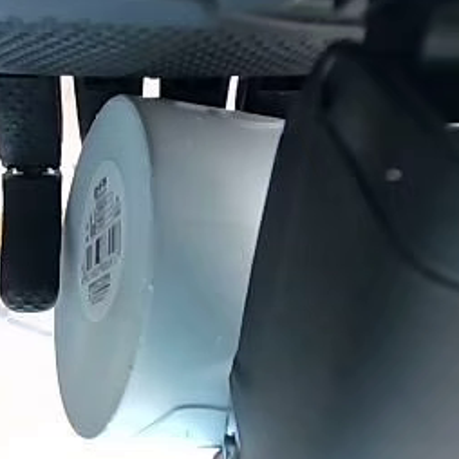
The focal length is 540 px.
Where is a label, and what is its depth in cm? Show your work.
Location: (102, 215)
Endpoints: (102, 163), (102, 317)
Size in the image = 317 - 163 = 154 px
Physical size ≈ 3.1 cm
Depth = focal length * physical size / size in the image = 540 * 3.1 / 154 = 10.9 cm
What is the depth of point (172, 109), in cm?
9.9
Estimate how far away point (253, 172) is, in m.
0.091
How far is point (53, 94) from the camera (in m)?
0.131
